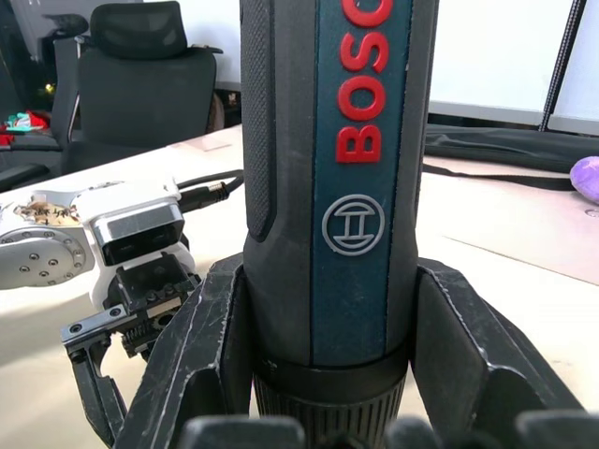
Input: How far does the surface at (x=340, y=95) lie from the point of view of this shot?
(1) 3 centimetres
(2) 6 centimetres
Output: (2) 6 centimetres
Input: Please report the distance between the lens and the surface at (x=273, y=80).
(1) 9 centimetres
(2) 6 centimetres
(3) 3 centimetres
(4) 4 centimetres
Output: (2) 6 centimetres
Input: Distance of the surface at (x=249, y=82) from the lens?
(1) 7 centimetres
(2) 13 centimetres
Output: (1) 7 centimetres
